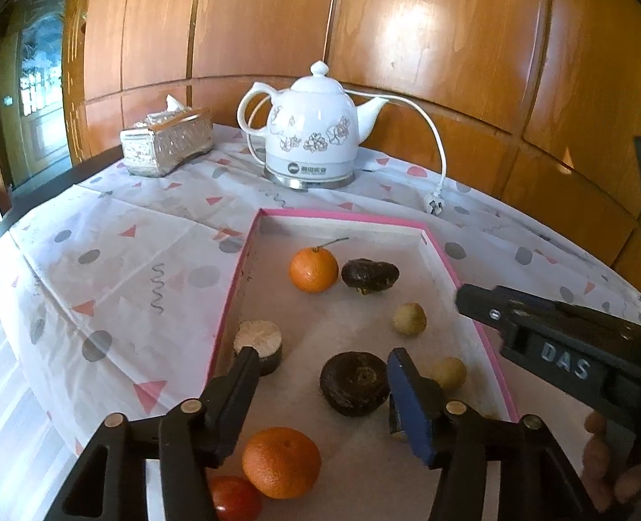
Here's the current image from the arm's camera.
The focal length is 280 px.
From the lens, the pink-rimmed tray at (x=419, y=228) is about 11 inches away.
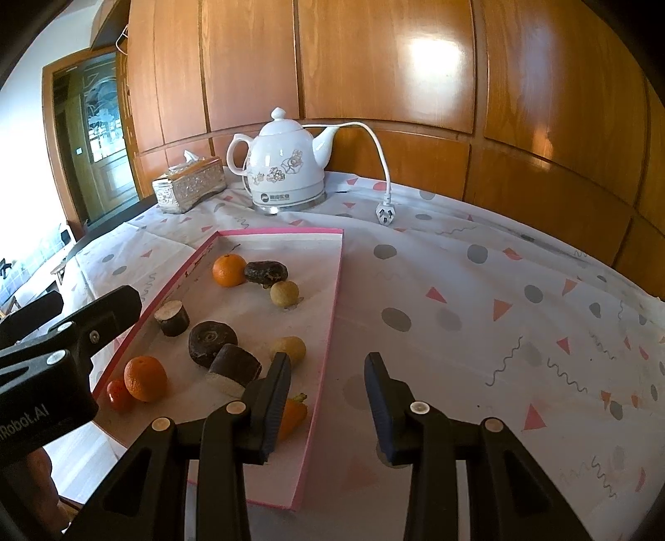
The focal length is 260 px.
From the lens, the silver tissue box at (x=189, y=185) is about 20 inches away.
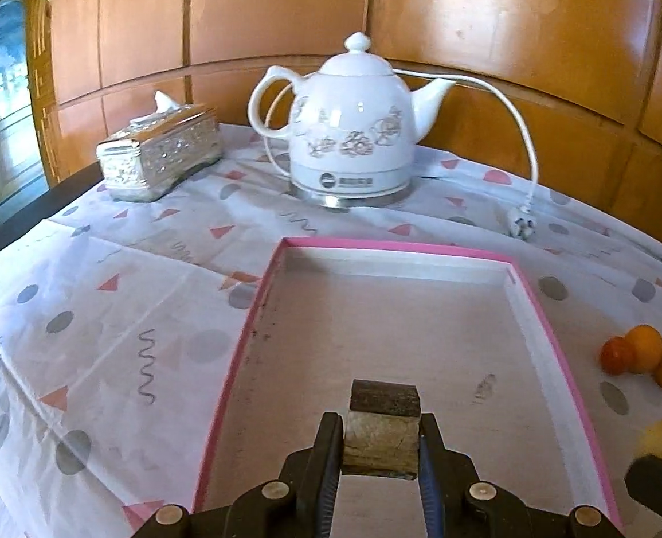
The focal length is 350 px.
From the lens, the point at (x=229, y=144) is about 22 inches away.
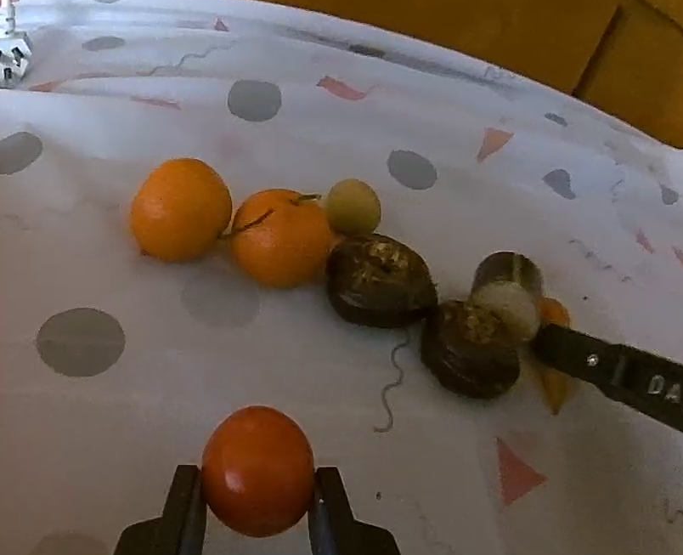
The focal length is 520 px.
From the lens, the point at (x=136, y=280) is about 7 inches away.
